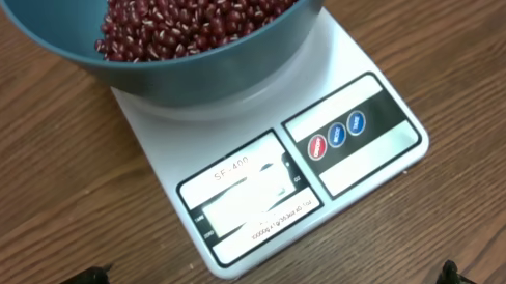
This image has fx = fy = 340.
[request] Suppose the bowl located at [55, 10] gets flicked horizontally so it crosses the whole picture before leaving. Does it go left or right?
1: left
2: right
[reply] 2
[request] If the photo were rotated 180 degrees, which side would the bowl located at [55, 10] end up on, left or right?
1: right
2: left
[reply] 1
